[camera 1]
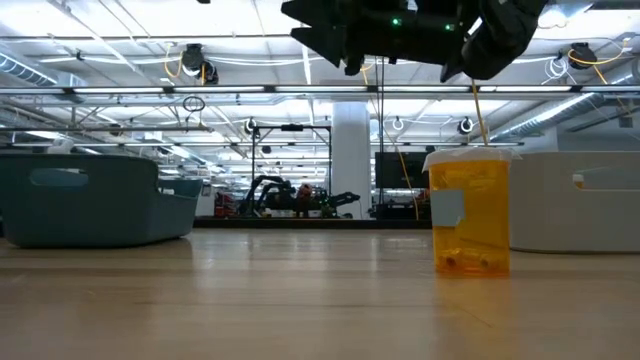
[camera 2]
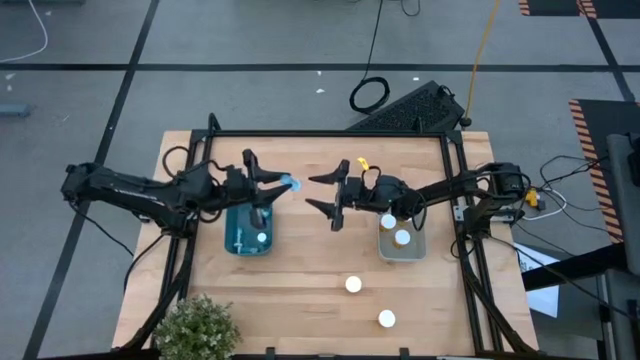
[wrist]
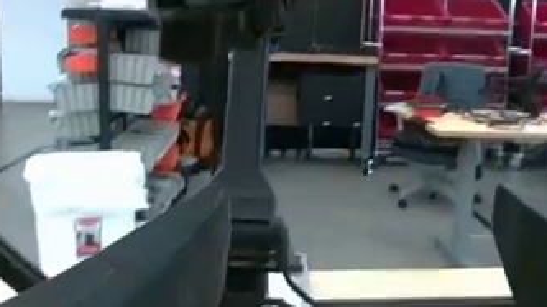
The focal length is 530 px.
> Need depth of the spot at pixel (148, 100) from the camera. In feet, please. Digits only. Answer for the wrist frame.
8.9
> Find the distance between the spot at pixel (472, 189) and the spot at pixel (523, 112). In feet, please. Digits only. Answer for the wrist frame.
1.7
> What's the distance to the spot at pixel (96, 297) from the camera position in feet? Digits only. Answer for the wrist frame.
0.2
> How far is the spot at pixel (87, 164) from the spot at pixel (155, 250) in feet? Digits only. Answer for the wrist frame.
7.2
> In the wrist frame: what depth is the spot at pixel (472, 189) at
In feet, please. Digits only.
8.9
